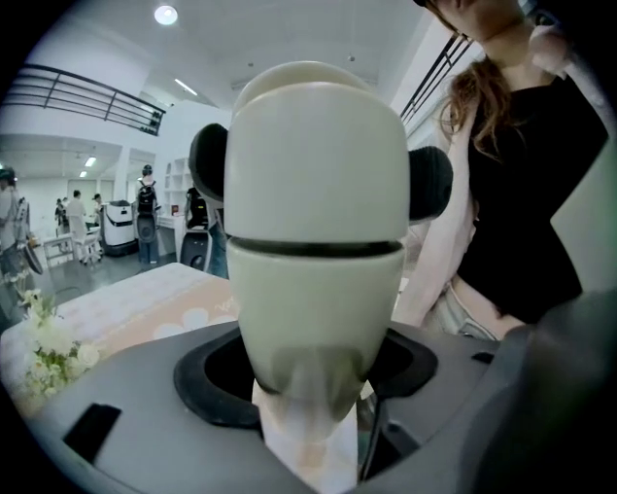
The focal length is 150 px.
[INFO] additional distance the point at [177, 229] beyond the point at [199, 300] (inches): 63.0
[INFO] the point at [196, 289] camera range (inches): 14.9
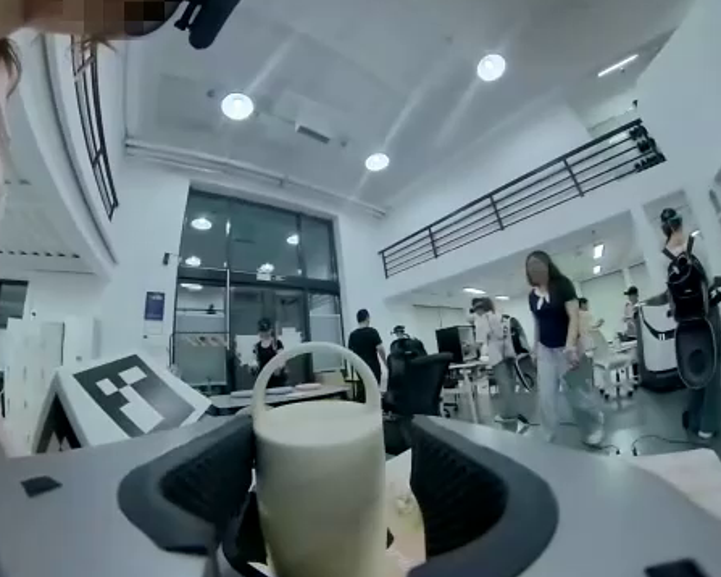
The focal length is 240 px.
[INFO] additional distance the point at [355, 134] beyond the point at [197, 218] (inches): 26.4
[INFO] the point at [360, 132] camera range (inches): 186.6
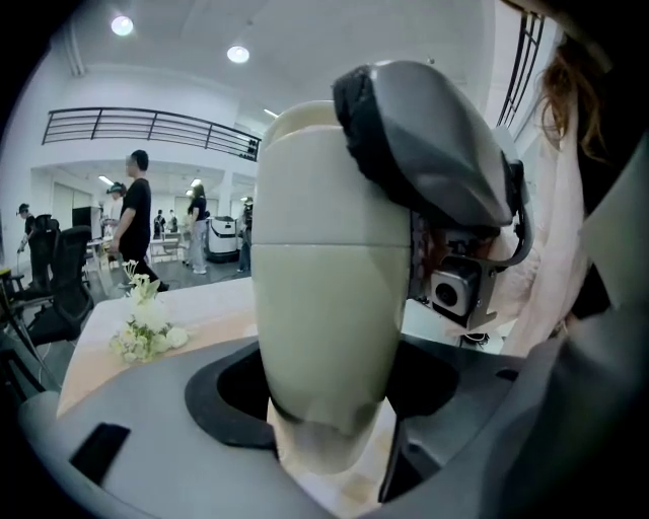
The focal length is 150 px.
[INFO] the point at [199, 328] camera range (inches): 10.8
